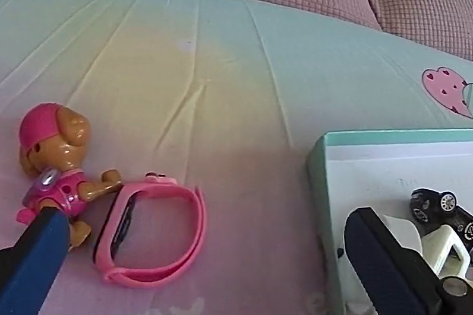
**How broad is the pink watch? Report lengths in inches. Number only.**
1.9

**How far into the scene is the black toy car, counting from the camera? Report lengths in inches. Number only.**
6.8

